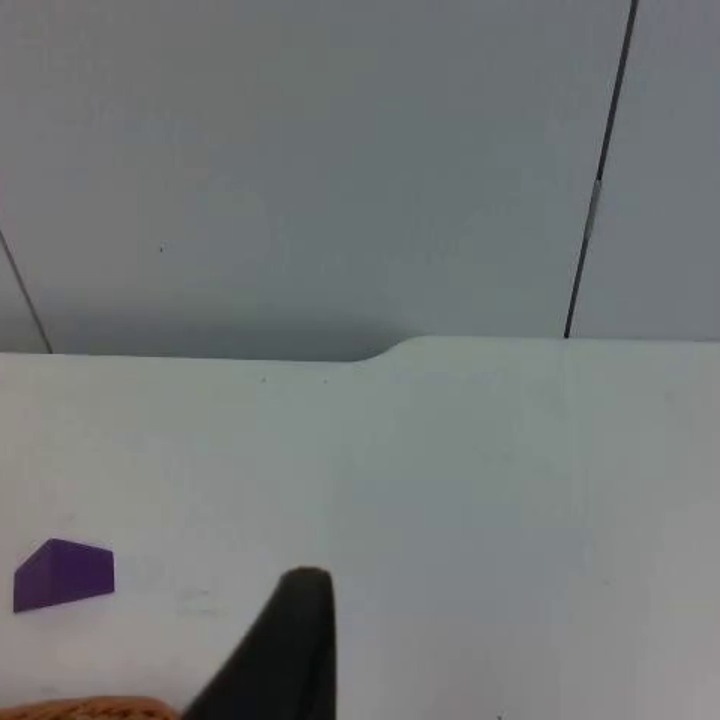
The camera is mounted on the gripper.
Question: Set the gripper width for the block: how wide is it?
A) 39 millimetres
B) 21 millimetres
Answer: A

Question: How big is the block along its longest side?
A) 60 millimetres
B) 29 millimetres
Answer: A

